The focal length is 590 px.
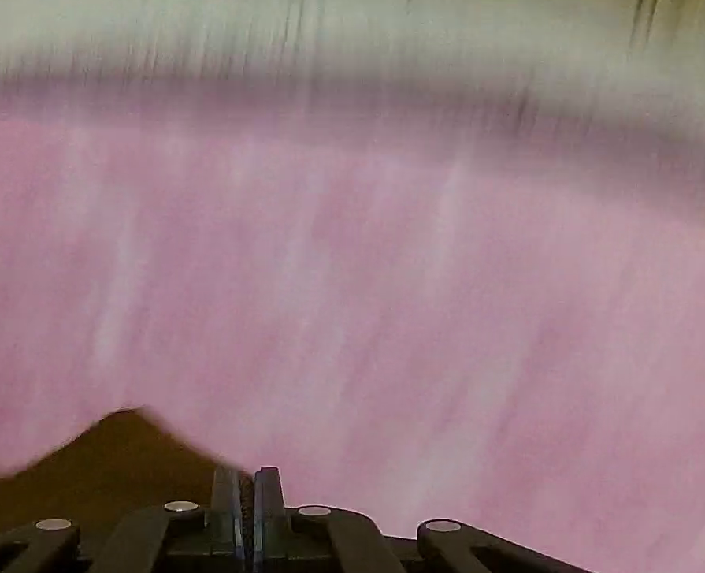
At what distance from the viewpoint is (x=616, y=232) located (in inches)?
20.59

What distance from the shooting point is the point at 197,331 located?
32.9 cm

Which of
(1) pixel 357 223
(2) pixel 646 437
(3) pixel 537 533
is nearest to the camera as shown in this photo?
(3) pixel 537 533

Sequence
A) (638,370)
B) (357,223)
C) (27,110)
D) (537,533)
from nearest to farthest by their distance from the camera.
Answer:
(537,533), (638,370), (357,223), (27,110)

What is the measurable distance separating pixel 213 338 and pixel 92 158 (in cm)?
29.7

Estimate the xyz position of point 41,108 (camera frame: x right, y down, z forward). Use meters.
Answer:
(-0.376, -0.233, 0.635)

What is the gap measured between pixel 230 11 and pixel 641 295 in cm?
59.0

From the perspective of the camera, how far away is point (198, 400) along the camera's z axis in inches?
11.23

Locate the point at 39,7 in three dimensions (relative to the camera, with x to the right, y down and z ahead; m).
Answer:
(-0.445, -0.437, 0.721)

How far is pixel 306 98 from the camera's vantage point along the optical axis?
27.02 inches

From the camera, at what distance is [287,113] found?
66.4cm

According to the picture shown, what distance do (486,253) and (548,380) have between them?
14.0cm

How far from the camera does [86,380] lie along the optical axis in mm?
285

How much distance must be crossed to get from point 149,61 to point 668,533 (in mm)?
706

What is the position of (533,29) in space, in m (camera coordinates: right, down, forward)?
(0.259, -0.355, 0.732)

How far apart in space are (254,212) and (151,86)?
0.338 m

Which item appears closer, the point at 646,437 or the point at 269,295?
the point at 646,437

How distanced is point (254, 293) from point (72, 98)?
49.4 centimetres

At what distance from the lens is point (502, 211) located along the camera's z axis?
1.693ft

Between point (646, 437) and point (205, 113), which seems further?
point (205, 113)

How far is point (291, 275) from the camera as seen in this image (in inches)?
15.29

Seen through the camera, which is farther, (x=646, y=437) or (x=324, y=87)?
(x=324, y=87)

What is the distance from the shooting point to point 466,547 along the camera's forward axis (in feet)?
0.276
